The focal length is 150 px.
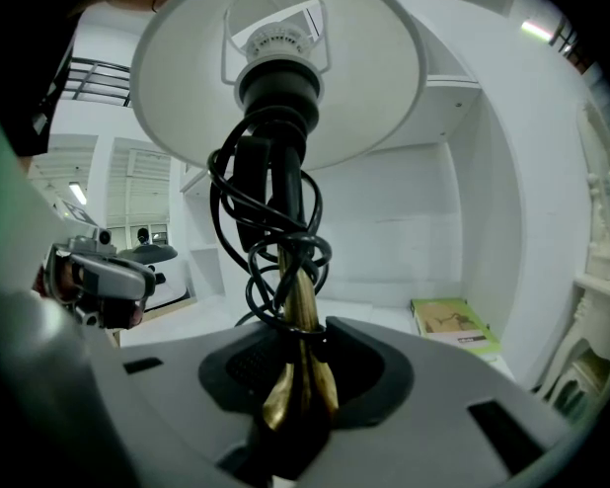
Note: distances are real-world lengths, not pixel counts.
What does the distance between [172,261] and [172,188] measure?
102.0 centimetres

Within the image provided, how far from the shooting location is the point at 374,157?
414 mm

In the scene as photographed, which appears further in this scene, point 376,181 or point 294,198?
point 376,181

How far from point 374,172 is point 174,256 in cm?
131.9

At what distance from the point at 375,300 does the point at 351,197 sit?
0.34 meters

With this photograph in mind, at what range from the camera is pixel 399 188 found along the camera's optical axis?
0.40 m

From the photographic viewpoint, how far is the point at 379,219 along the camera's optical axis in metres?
0.43

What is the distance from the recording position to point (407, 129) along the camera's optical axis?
11.13 inches

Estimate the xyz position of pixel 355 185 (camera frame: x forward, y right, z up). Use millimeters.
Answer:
(454, 165, 191)

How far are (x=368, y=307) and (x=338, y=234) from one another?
25.6 cm

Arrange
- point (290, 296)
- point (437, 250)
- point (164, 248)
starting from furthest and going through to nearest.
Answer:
1. point (164, 248)
2. point (437, 250)
3. point (290, 296)

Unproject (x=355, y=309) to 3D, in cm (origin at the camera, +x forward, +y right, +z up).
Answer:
(42.2, 15.6, -20.1)

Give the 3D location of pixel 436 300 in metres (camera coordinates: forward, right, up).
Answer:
(0.337, 0.385, -0.165)

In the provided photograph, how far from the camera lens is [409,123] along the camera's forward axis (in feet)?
0.85

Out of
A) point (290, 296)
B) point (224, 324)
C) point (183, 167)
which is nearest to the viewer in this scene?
point (290, 296)

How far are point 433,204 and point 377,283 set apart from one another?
11.56 inches

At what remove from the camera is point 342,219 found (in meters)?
0.49

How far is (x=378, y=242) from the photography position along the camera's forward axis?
439mm

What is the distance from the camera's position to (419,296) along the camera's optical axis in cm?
37.4

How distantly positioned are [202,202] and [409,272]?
2.831 feet

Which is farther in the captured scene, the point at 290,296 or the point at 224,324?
the point at 224,324

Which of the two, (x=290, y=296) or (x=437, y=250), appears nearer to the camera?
(x=290, y=296)

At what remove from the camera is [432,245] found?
0.36 m
